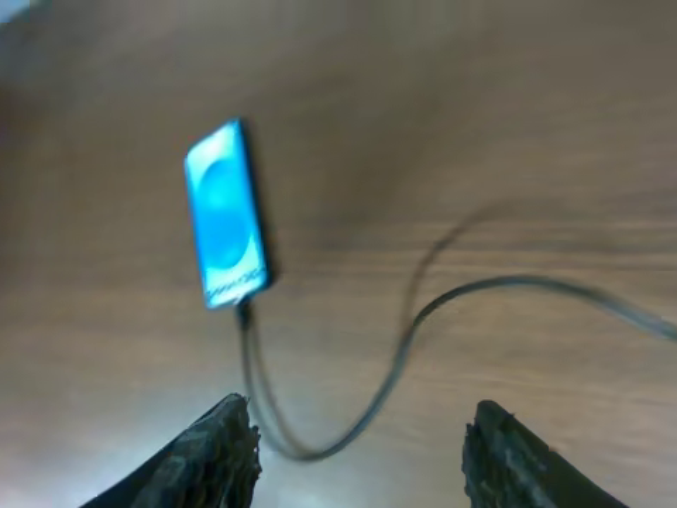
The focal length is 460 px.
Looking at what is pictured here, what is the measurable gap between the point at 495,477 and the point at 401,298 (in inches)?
9.55

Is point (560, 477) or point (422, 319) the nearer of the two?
point (560, 477)

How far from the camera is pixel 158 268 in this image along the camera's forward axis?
0.471 m

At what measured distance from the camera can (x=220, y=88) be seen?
17.78 inches

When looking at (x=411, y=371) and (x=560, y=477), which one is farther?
(x=411, y=371)

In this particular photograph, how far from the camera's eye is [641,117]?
9.81 inches

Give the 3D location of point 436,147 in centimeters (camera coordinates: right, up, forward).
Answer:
(6.9, 7.5, 31.7)

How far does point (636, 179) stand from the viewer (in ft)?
0.811

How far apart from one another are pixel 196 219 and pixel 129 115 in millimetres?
194

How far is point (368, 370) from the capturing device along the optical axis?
12.89 inches

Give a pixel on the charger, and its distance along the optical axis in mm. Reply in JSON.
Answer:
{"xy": [226, 215], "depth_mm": 410}

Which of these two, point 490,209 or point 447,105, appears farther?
point 447,105

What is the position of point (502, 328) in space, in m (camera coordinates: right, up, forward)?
(0.102, -0.046, 0.279)

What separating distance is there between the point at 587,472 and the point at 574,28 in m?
0.263

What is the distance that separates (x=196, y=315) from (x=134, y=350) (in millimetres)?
97

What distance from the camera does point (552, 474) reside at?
61 mm

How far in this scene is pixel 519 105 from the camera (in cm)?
28.8

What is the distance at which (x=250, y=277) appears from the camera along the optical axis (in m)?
0.387
